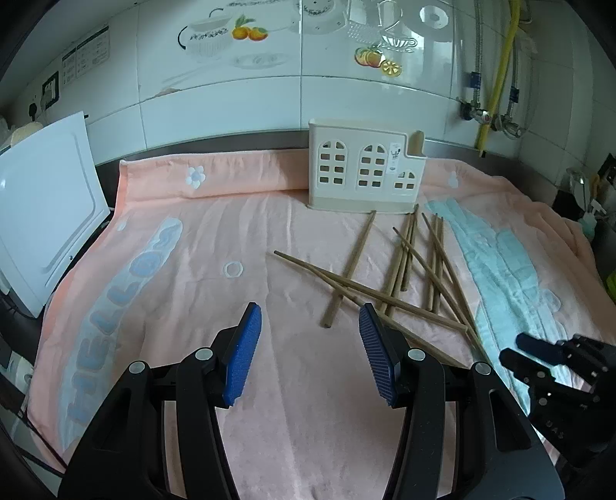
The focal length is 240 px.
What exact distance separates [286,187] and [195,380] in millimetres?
397

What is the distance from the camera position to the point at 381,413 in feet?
0.490

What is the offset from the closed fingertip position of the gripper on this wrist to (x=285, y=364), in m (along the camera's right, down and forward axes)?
(-0.021, 0.064, 0.055)

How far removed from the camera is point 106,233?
0.326 meters

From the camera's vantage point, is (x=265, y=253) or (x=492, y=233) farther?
(x=492, y=233)

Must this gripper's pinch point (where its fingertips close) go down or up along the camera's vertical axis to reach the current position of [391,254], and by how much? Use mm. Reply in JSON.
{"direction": "up", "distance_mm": 27}

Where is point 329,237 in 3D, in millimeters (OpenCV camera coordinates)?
(26, -15, 328)

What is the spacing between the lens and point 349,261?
29.1cm

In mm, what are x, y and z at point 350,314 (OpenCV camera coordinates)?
(40, 65, 228)

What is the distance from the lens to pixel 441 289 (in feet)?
0.802

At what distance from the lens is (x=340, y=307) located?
0.773 ft

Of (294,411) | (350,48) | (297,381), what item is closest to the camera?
(294,411)

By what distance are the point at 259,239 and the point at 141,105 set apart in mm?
388

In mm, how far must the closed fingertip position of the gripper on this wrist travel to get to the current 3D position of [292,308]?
107

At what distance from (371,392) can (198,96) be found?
515mm

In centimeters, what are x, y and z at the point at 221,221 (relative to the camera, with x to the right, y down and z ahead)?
(-14.1, -4.3, 35.7)

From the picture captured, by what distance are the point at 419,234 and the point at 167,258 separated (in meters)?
0.376

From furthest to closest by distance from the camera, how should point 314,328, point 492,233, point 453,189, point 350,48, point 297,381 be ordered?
point 453,189, point 492,233, point 350,48, point 314,328, point 297,381

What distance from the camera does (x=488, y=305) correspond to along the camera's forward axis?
0.229 metres

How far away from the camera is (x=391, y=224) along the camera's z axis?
0.360m

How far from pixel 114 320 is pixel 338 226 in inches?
13.16

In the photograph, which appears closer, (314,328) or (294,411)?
(294,411)

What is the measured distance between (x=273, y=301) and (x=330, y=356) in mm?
83

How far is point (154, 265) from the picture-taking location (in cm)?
27.6

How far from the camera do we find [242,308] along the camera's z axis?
23.1 centimetres

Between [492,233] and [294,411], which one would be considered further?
[492,233]

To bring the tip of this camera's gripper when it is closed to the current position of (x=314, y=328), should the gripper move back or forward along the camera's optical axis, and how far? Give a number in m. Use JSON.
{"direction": "forward", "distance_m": 0.085}
